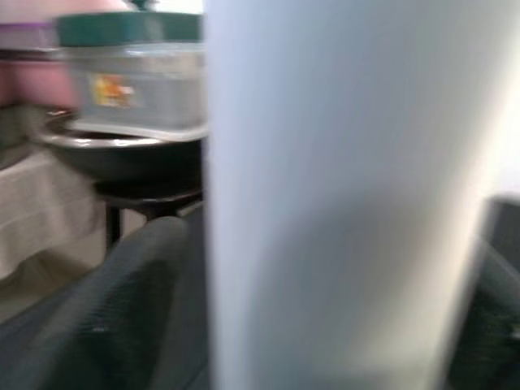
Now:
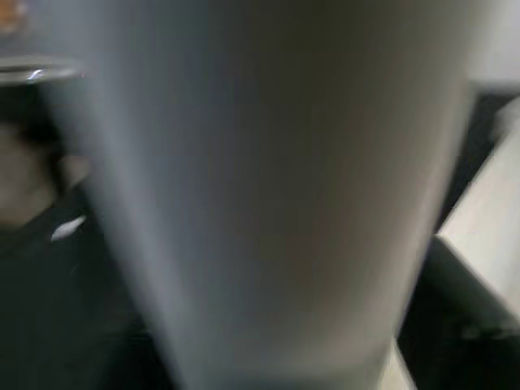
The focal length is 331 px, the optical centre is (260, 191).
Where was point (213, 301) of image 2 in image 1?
out of view
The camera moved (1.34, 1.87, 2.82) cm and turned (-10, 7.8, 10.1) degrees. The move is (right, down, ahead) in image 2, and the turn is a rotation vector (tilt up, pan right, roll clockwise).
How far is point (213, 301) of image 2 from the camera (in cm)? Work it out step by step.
Same point in image 1: out of view, so can't triangulate
Depth by eye ≈ 7.7 cm
